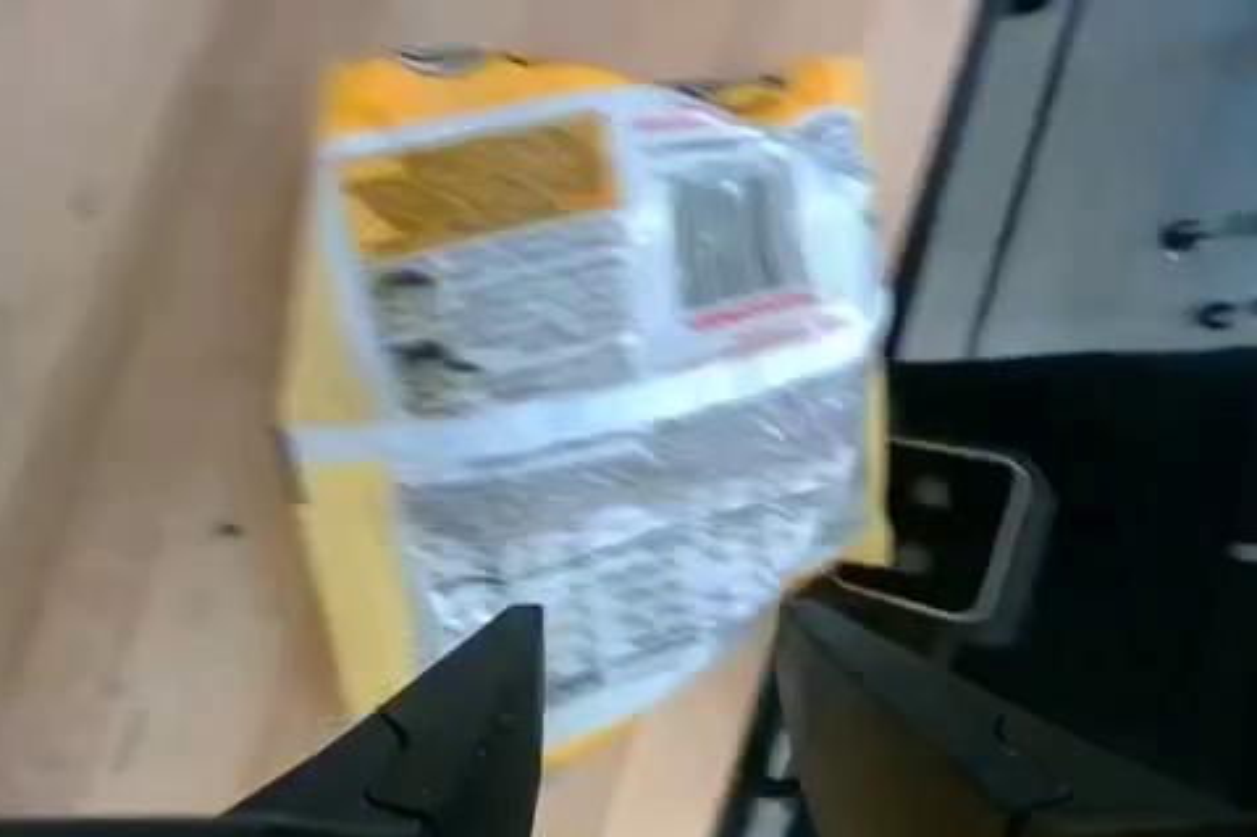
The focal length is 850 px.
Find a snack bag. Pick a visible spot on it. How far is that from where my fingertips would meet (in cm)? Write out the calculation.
Where the fingertips would meet: pixel (655, 630), depth ~ 11.0 cm
Snack bag: pixel (583, 355), depth ~ 12.6 cm
Forward = object depth - fingertip depth = 12.6 - 11.0 = 1.6 cm
Right of the fingertips ~ -0.9 cm
Down from the fingertips ~ -3.8 cm
Total distance = sqrt(forward**2 + right**2 + down**2) = sqrt(1.6**2 + (-0.9)**2 + (-3.8)**2) = 4.2 cm
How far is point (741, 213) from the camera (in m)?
0.139
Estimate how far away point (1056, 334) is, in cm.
234.5
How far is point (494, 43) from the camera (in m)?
0.149
